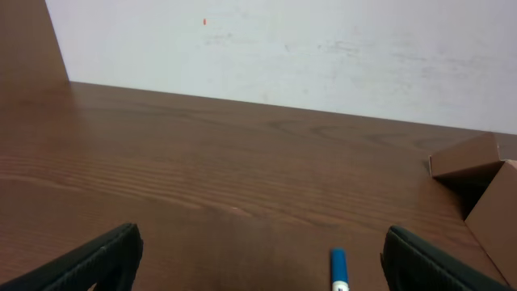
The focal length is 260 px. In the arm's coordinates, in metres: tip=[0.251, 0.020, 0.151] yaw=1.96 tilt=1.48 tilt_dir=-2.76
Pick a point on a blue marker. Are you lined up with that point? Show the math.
Blue marker: at (340, 274)
Where the gripper would land if lowered vertically: below the picture
Error right in the picture ≈ 0.093 m
Error up in the picture ≈ 0.089 m
Picture right, in the arm's axes = (cos(yaw), sin(yaw)) = (cos(1.96), sin(1.96)) = (-0.379, 0.925)
Picture up, in the arm's axes = (-sin(yaw), cos(yaw)) = (-0.925, -0.379)
Move = error right × picture right + error up × picture up = 0.093 × (-0.379, 0.925) + 0.089 × (-0.925, -0.379) = (-0.118, 0.052) m
Target = tip + move = (0.251, 0.020) + (-0.118, 0.052) = (0.133, 0.072) m
Length of the move = √((-0.118)² + 0.052²) = 0.129 m
Lined up (within 0.02 m)? 0.129 ≥ 0.02, so no
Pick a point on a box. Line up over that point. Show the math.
Box: at (472, 166)
Where the gripper would land if lowered vertically: below the picture
Error right in the picture ≈ 0.286 m
Error up in the picture ≈ 0.212 m
Picture right, in the arm's axes = (cos(yaw), sin(yaw)) = (cos(1.96), sin(1.96)) = (-0.379, 0.925)
Picture up, in the arm's axes = (-sin(yaw), cos(yaw)) = (-0.925, -0.379)
Move = error right × picture right + error up × picture up = 0.286 × (-0.379, 0.925) + 0.212 × (-0.925, -0.379) = (-0.304, 0.184) m
Target = tip + move = (0.251, 0.020) + (-0.304, 0.184) = (-0.053, 0.204) m
Length of the move = √((-0.304)² + 0.184²) = 0.355 m
Already lined up (within 0.02 m)? 0.355 ≥ 0.02, so no
